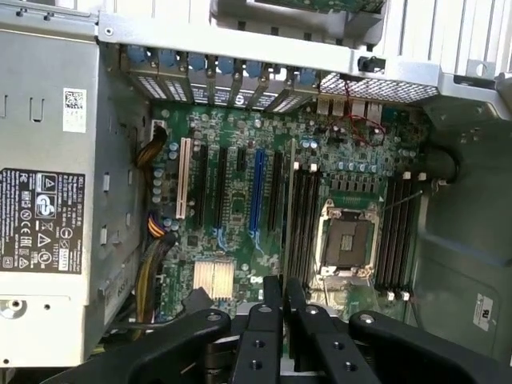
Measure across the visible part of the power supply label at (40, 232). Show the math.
Real size: about 6.3 cm
Edge pixels: (39, 272), (42, 171)
Apparent size = sqrt((42 - 39)^2 + (272 - 171)^2) = 101 px
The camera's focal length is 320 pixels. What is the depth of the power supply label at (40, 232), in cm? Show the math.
Depth = focal length * real size / apparent size = 320 * 6.3 / 101 = 20.0 cm
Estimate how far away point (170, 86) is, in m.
0.267
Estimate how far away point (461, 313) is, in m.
0.321
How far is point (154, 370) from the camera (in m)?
0.083
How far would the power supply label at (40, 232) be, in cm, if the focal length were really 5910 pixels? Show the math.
Depth = focal length * real size / apparent size = 5910 * 6.3 / 101 = 368.6 cm
